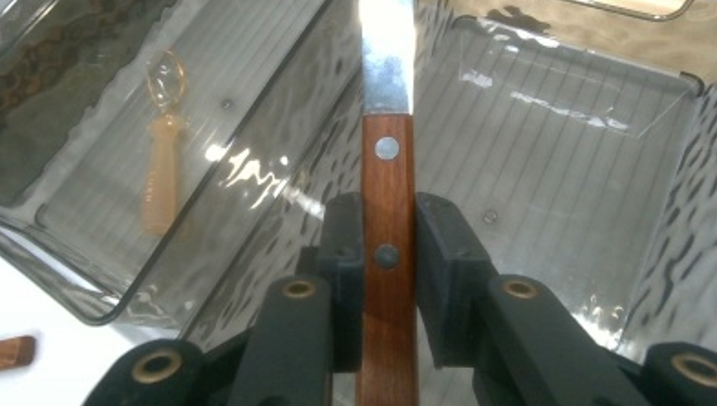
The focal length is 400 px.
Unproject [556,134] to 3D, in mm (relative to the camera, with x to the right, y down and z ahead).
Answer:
(113, -39, 227)

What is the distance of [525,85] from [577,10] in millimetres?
50

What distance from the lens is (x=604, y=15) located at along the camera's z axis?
0.225m

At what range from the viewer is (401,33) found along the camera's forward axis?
8.9 cm

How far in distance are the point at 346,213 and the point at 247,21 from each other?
0.853 feet

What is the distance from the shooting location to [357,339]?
72 millimetres

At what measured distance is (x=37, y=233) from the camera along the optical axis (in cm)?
25.0

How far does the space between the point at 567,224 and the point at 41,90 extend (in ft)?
1.034

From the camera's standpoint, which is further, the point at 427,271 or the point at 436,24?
the point at 436,24

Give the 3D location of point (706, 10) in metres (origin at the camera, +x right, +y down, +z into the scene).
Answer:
(0.173, -0.096, 0.199)

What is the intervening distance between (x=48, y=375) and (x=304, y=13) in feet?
0.913

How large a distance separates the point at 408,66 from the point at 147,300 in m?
0.135

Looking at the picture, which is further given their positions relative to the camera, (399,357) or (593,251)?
(593,251)

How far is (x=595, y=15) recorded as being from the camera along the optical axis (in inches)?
8.96

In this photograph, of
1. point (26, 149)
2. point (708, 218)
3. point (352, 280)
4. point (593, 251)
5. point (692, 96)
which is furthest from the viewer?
point (26, 149)

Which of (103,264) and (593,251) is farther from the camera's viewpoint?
(103,264)

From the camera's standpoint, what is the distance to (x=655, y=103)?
0.226m

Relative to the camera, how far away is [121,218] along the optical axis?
0.246 m

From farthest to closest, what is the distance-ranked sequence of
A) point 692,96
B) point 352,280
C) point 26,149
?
point 26,149
point 692,96
point 352,280

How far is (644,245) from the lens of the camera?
19.9cm

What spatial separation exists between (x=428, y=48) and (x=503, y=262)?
5.65 inches

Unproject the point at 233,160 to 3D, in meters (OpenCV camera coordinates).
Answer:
(-0.053, -0.018, 0.168)

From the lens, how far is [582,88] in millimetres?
235
